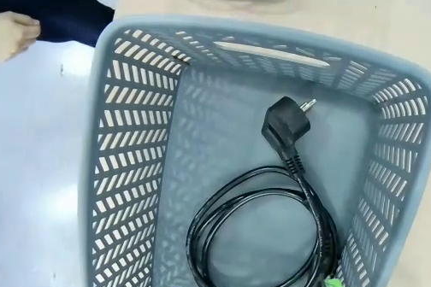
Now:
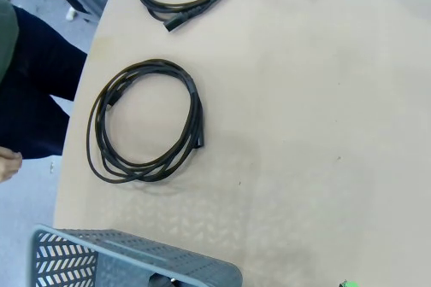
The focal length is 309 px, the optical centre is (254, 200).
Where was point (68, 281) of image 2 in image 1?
[142, 125]
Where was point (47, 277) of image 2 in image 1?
[116, 111]
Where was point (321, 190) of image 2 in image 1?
out of view
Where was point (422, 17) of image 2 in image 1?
out of view
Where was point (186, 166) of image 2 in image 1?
out of view
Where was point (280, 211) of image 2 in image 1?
[423, 41]
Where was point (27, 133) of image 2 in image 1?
[50, 5]
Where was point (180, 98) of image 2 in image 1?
out of view
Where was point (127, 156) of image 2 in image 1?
out of view
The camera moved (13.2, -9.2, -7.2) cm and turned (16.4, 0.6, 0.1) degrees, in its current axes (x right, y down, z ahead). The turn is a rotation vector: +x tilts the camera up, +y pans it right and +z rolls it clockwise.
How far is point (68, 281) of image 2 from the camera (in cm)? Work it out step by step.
In image 1: (142, 125)
Lens distortion: too large to triangulate
Depth ≈ 33.0 cm
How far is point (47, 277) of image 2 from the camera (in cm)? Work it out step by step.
In image 1: (116, 111)
Lens distortion: too large to triangulate
Depth ≈ 29.3 cm
